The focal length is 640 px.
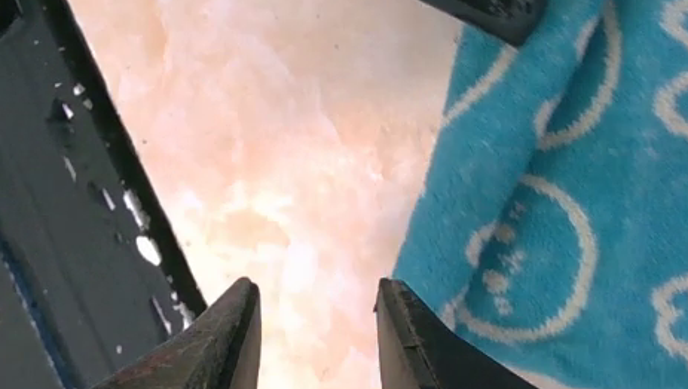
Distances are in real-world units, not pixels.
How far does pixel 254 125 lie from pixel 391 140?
48 mm

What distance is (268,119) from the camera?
0.217m

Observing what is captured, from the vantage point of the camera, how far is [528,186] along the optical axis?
0.590 feet

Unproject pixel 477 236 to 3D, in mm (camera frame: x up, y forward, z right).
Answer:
(-11, 174, 36)

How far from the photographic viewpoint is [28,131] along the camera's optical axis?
9.52 inches

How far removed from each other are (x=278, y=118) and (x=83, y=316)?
0.111 metres

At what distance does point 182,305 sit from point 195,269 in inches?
0.59

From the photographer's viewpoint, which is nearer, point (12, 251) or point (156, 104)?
point (156, 104)

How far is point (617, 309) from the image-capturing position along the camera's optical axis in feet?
0.568

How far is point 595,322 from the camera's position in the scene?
6.87 inches

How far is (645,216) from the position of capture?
0.558 ft

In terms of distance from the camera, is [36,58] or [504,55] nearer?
[504,55]

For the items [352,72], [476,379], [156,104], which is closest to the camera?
[476,379]

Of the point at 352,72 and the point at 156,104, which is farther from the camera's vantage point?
the point at 156,104

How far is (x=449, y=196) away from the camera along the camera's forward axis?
17.2 cm

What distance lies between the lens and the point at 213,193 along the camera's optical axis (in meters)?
0.226

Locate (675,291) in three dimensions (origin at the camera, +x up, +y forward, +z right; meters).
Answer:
(-0.026, 0.170, 0.088)

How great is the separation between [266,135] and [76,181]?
0.079m

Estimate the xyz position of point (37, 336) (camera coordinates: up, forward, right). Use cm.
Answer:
(-5.5, 24.7, -11.9)

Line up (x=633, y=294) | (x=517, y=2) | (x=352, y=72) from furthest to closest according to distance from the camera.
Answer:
(x=352, y=72), (x=633, y=294), (x=517, y=2)

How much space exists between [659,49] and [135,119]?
170 mm

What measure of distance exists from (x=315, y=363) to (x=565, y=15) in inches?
5.44

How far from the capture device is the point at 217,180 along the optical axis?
0.225 metres
